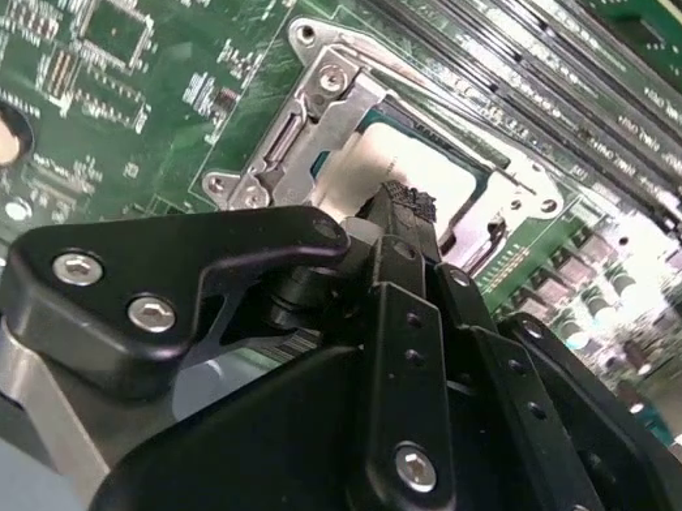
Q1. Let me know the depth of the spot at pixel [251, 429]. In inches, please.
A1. 2.6 inches.

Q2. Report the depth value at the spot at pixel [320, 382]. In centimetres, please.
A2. 7.8 centimetres.

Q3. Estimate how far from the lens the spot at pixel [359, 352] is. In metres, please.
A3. 0.087 metres.

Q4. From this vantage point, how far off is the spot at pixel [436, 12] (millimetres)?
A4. 138 millimetres.

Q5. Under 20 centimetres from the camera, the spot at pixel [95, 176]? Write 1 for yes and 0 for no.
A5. 1

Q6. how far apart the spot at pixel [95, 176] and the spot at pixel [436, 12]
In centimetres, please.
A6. 11.8 centimetres.

